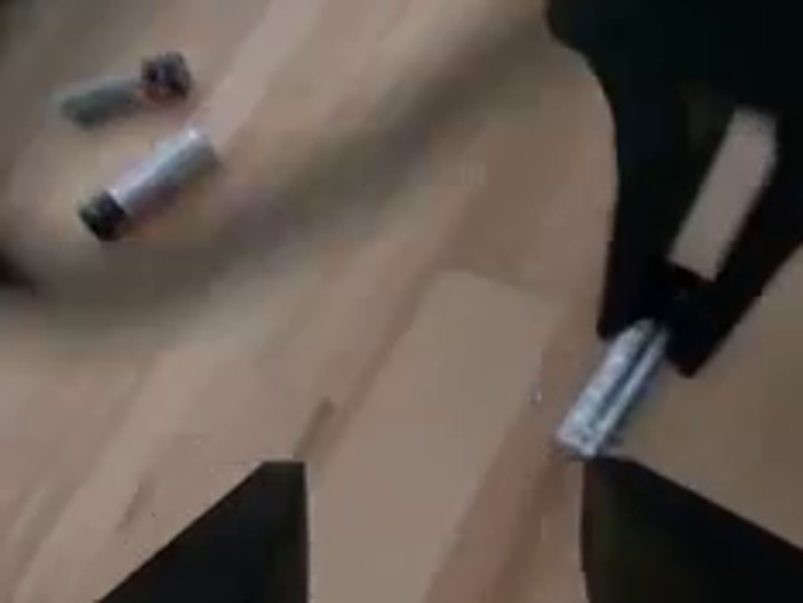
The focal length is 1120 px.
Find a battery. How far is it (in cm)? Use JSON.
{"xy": [187, 156], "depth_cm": 37.4}
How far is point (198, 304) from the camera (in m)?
0.351
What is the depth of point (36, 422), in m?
0.351
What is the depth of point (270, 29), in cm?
40.4
